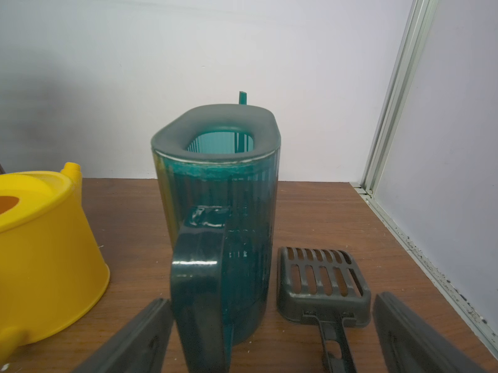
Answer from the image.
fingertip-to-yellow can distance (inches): 8.0
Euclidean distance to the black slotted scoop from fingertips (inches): 5.1
